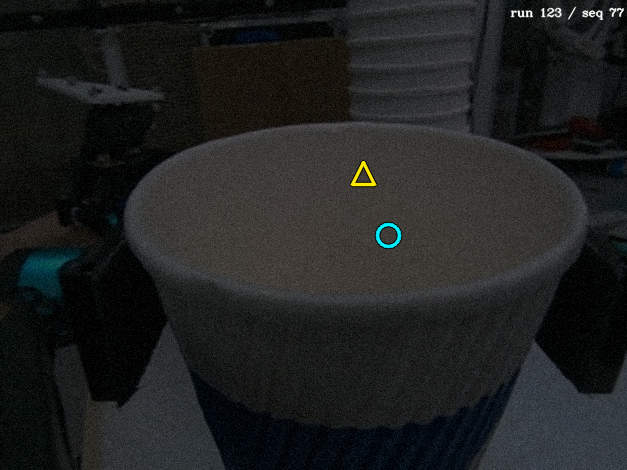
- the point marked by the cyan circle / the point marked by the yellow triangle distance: 0.7 inches
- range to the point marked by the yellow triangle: 4.4 inches
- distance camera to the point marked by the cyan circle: 4.6 inches
